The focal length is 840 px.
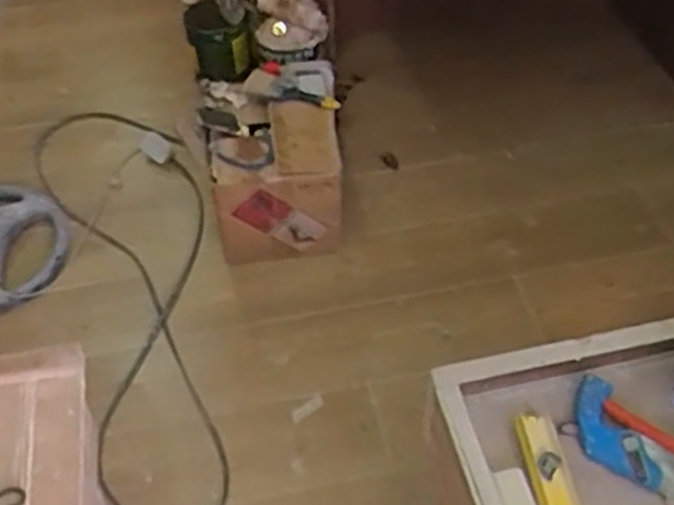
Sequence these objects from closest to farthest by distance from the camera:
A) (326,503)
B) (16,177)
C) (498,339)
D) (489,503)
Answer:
(489,503) < (326,503) < (498,339) < (16,177)

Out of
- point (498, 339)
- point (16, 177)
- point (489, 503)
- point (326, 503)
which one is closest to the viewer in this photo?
point (489, 503)

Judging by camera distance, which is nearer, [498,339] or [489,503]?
[489,503]

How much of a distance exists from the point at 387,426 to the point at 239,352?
351 millimetres

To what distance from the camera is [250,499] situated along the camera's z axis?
4.852 feet

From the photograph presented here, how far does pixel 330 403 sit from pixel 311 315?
20.3 centimetres

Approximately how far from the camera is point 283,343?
1671 mm

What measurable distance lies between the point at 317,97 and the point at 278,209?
25.8 cm

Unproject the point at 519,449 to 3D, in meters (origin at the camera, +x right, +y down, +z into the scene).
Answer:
(0.248, 0.267, 1.131)

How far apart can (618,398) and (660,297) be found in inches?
23.57

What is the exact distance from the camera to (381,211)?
1.880 m

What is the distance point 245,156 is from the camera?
1.674 meters

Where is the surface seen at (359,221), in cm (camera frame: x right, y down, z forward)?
(5.0, -7.0, 188.6)

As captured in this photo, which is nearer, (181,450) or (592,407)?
(592,407)

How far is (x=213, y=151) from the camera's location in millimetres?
1671

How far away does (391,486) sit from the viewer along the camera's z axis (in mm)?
1443

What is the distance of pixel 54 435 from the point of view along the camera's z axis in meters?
1.013

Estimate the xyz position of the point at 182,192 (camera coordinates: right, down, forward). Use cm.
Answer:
(-34.7, -13.5, 188.5)

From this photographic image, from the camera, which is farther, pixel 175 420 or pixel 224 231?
pixel 224 231

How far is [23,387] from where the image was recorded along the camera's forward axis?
1.057m

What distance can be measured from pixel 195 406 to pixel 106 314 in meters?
0.299

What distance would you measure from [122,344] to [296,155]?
52.1 centimetres

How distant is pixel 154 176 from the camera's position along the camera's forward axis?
193.4cm
